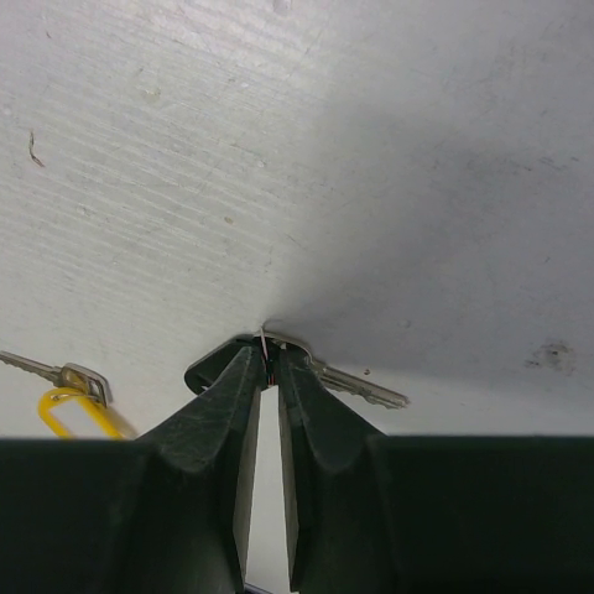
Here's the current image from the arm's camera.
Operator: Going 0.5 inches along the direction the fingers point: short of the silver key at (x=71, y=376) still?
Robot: yes
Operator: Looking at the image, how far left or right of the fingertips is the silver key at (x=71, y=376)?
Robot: left: 3.3 inches
